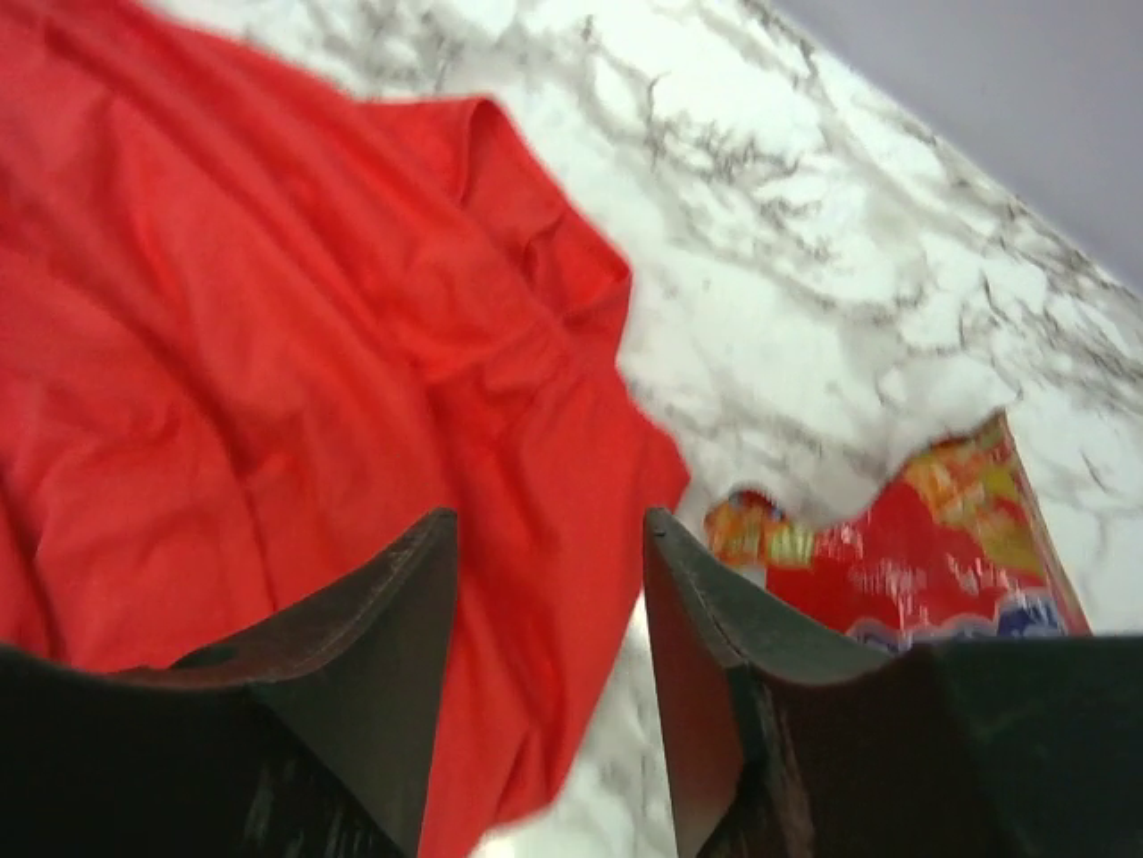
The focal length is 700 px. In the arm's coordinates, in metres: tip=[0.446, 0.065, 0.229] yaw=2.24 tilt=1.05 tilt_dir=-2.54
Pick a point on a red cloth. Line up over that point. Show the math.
Red cloth: at (308, 317)
Spot straight below the gripper: (516, 545)
Offset right in the picture ≈ -0.101 m
Offset up in the picture ≈ 0.108 m
Picture right, in the arm's axes = (cos(yaw), sin(yaw)) = (cos(2.24), sin(2.24)) = (-0.620, 0.784)
Picture up, in the arm's axes = (-sin(yaw), cos(yaw)) = (-0.784, -0.620)
Move = offset right × picture right + offset up × picture up = -0.101 × (-0.620, 0.784) + 0.108 × (-0.784, -0.620) = (-0.022, -0.146) m
Goal = tip + move = (0.446, 0.065) + (-0.022, -0.146) = (0.424, -0.081) m
Distance to move = √((-0.022)² + (-0.146)²) = 0.148 m
Already lined up (within 0.02 m)? 0.148 ≥ 0.02, so no
